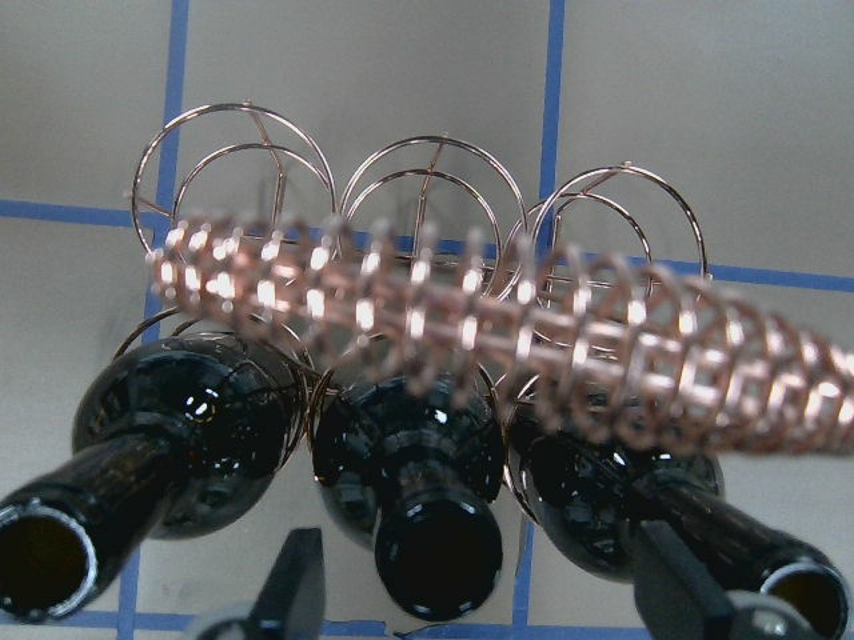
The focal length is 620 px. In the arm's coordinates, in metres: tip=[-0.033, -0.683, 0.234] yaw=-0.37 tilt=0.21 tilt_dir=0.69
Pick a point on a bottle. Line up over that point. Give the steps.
Bottle: at (188, 423)
Going straight down, the gripper lands at: (476, 547)
Error right in the image ≈ -0.082 m
Error up in the image ≈ 0.031 m
Image right, in the arm's axes = (cos(yaw), sin(yaw)) = (cos(-0.37), sin(-0.37)) = (0.932, -0.362)
Image up, in the arm's axes = (-sin(yaw), cos(yaw)) = (0.362, 0.932)
Move = error right × image right + error up × image up = -0.082 × (0.932, -0.362) + 0.031 × (0.362, 0.932) = (-0.065, 0.059) m
Target = tip + move = (-0.033, -0.683) + (-0.065, 0.059) = (-0.098, -0.624) m
Distance to move = √((-0.065)² + 0.059²) = 0.088 m
Already lined up (within 0.02 m)? 0.088 ≥ 0.02, so no
